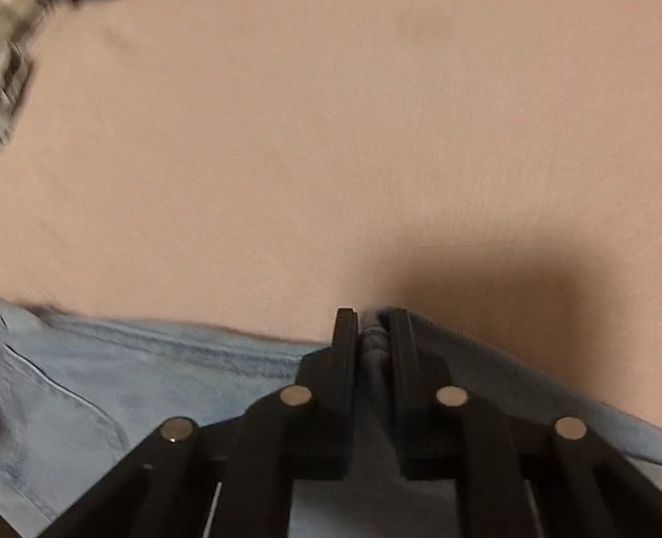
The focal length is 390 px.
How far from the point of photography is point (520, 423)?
0.075 m

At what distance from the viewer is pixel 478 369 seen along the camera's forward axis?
11.4cm

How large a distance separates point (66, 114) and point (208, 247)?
9.17 inches

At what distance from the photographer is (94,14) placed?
312 mm

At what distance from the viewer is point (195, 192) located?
0.565 feet

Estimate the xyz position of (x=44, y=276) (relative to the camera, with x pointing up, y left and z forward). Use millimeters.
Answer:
(-12, 195, 209)

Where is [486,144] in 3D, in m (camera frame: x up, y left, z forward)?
(0.046, -0.058, 0.130)

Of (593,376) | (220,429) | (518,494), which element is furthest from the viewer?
(593,376)

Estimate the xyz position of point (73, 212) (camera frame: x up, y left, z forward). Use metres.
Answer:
(0.031, 0.171, 0.211)

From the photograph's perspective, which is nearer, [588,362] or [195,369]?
[588,362]

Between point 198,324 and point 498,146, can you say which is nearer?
point 498,146

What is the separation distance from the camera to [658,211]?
0.331ft

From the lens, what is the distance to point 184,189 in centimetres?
17.6

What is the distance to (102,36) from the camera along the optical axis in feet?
0.913

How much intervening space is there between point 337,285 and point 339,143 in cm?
5.8

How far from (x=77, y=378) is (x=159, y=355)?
0.072 meters

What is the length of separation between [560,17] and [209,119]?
185 millimetres

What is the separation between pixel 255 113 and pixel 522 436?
169 mm

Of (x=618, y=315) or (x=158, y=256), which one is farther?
(x=158, y=256)

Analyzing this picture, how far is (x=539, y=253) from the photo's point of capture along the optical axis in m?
0.115

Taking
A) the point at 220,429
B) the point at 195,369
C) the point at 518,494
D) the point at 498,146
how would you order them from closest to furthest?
1. the point at 518,494
2. the point at 220,429
3. the point at 498,146
4. the point at 195,369

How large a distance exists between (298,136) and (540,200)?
0.102 metres

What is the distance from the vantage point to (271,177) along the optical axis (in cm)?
15.9
